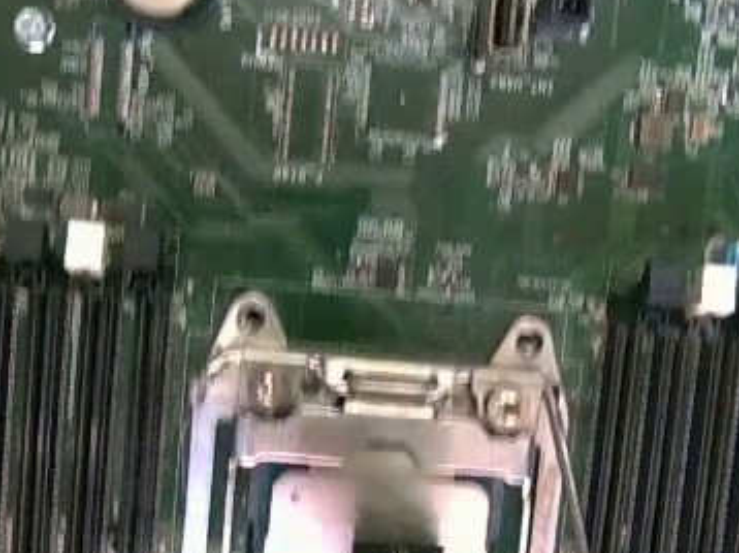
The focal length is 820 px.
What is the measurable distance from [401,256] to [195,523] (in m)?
0.067

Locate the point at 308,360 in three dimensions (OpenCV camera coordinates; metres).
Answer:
(-0.012, 0.016, 0.159)

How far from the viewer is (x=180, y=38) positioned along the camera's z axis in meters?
0.157

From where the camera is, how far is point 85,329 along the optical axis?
15.7 cm

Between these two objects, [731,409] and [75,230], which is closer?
[75,230]

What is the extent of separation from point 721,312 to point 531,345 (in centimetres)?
3.6

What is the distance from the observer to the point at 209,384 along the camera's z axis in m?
0.161

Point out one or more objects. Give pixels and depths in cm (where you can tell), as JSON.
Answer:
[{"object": "thin wire locking lever", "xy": [572, 512]}, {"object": "silvery cpu cover", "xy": [376, 397], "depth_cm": 15.9}]

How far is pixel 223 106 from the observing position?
159 mm

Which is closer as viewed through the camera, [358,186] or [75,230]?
[75,230]

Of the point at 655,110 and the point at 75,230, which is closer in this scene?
the point at 75,230

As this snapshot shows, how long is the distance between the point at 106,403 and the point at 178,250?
33 mm

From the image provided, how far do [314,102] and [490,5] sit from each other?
38 millimetres

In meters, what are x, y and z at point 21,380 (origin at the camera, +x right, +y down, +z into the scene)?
(-0.068, 0.020, 0.157)

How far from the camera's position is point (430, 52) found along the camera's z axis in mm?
161

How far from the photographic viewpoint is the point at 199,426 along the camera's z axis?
16.1cm

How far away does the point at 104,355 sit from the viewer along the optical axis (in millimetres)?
158

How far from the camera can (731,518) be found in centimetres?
17.0
